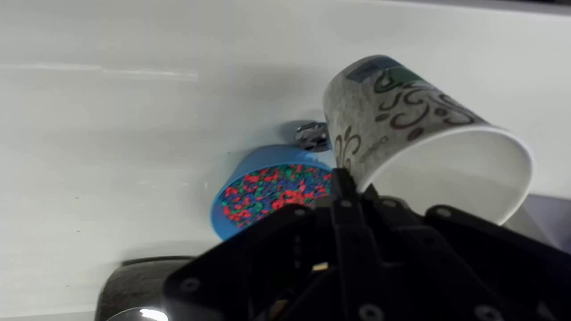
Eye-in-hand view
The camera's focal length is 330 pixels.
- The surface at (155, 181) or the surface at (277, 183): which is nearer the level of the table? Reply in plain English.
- The surface at (155, 181) is lower.
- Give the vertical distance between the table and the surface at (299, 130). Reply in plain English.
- Its height is 0.015 m.
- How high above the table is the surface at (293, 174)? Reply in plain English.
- Its height is 0.038 m.
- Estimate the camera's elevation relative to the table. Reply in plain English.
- The camera is at 0.315 m.
